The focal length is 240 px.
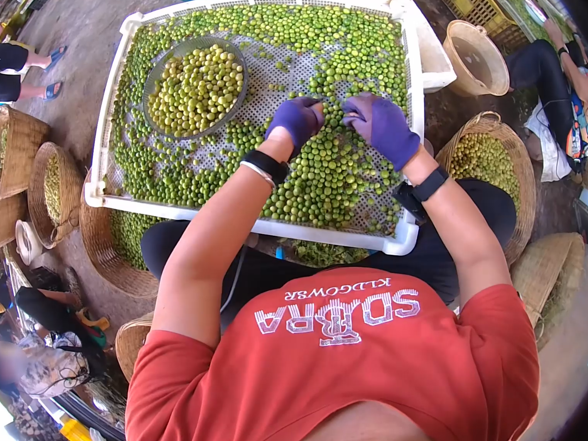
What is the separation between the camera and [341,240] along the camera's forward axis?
43.6cm

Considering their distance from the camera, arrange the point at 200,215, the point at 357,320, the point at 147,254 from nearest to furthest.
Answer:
the point at 357,320
the point at 200,215
the point at 147,254

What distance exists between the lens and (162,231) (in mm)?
385

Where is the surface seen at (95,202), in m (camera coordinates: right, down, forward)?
(-0.515, -0.045, 0.455)

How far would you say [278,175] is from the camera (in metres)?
0.332

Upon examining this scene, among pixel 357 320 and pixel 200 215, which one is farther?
pixel 200 215

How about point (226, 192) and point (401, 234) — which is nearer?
point (226, 192)

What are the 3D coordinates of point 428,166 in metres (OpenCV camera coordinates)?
(0.197, -0.076, 0.299)

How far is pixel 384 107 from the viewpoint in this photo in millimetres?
300

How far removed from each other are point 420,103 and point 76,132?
4.961 ft

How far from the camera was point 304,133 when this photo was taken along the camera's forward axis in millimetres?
346

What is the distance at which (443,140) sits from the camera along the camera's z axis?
733 millimetres

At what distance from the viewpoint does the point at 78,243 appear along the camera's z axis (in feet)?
2.954

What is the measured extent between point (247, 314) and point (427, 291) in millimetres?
207

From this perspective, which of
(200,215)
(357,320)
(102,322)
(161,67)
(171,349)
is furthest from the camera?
(102,322)

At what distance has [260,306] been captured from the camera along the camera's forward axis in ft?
0.831

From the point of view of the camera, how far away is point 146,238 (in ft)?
1.223

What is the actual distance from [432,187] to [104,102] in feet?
2.539

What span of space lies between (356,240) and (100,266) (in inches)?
37.34

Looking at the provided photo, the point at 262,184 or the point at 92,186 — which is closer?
the point at 262,184

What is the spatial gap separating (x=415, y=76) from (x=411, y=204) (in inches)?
11.40

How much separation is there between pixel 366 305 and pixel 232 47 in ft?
1.792

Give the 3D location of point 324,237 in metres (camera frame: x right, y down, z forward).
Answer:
(0.058, 0.031, 0.442)
